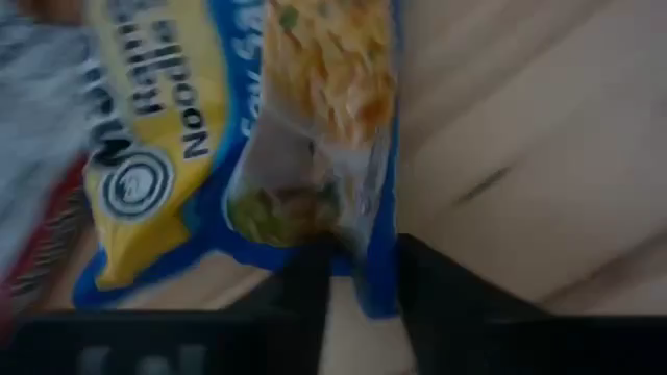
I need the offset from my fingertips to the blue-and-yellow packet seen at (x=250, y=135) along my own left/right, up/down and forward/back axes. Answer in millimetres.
36 to the left, 36 up, 5 forward

